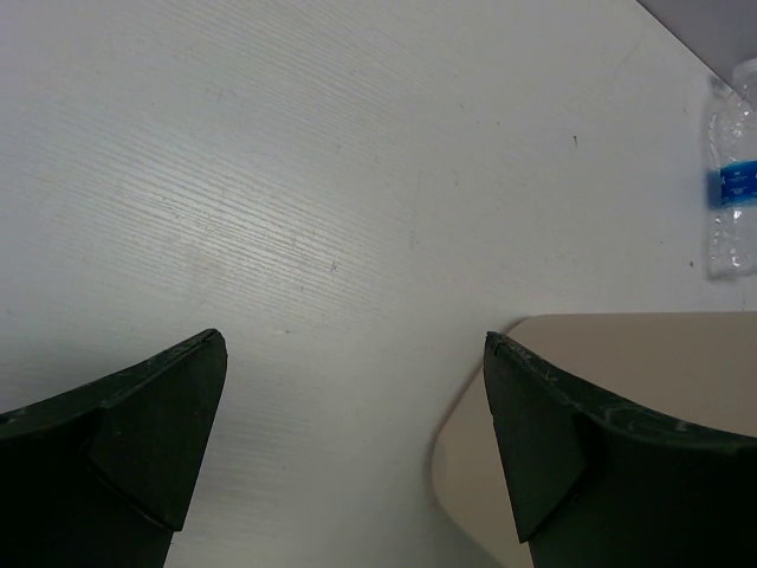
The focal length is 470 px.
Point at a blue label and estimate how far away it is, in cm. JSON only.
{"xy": [739, 176], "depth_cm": 47.3}
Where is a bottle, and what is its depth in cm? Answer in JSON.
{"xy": [735, 123], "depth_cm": 48.9}
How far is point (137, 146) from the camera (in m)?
0.258
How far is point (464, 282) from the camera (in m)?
0.357
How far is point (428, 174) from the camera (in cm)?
34.3
